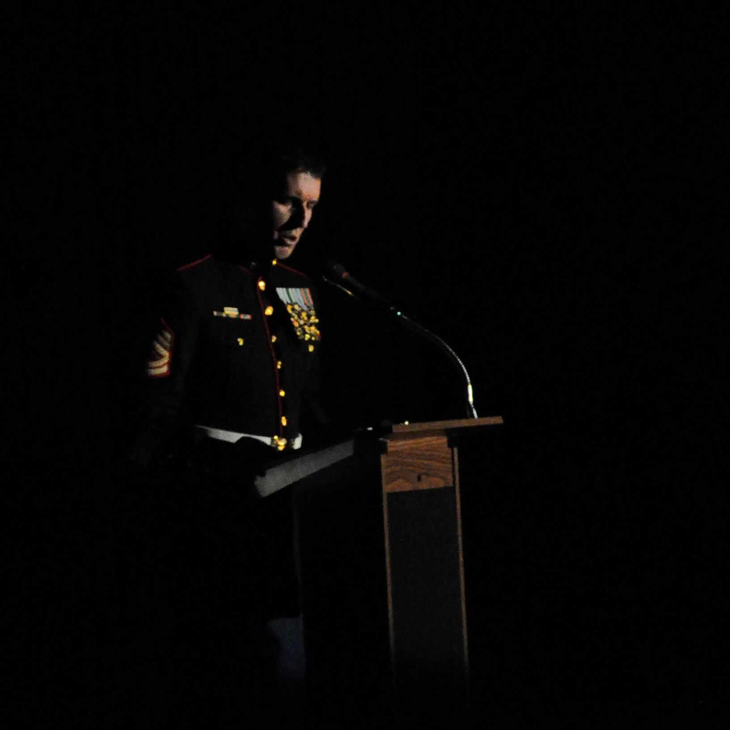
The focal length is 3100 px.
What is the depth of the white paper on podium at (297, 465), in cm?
843.5
